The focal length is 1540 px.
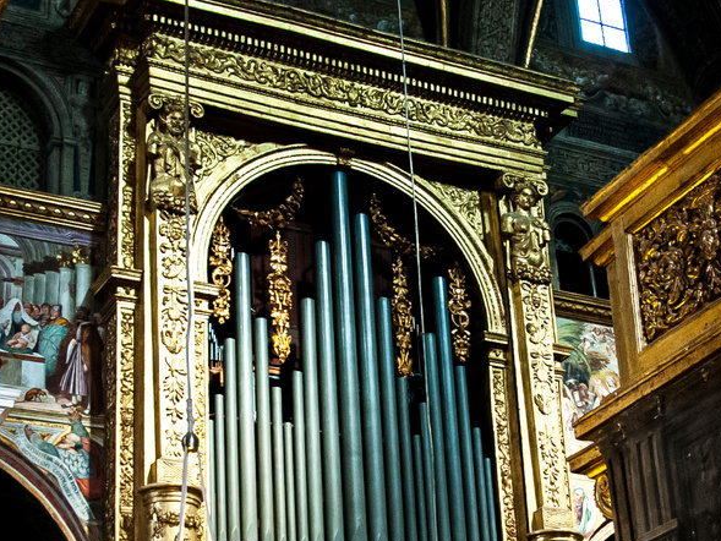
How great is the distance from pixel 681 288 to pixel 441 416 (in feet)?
18.2

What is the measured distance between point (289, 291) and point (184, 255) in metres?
1.21

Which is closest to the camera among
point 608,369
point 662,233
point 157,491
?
point 662,233

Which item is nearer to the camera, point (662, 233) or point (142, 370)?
point (662, 233)

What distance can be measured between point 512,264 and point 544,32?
147 inches

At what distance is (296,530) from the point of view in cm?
1301

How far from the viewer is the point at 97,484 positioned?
12.6 m

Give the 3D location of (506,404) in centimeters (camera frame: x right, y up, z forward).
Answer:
(137, -127, 1449)

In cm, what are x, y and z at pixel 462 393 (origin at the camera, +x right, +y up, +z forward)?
(95, -116, 1441)

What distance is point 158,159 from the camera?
44.3ft

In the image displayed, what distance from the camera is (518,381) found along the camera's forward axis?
47.8 feet

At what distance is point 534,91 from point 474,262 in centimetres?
189

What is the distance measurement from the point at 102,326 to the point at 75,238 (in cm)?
86

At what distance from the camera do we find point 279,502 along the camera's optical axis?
13085 millimetres

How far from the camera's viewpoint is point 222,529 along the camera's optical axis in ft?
41.5

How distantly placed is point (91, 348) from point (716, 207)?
243 inches

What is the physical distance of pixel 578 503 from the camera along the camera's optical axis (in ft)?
47.3

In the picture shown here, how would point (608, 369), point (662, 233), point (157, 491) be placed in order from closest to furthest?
point (662, 233) → point (157, 491) → point (608, 369)

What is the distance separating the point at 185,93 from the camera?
13.0m

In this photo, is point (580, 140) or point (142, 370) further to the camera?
point (580, 140)

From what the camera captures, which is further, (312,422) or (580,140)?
(580,140)

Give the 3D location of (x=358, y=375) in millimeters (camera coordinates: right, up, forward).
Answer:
(-23, -954, 13947)

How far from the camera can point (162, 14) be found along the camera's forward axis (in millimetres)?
13876
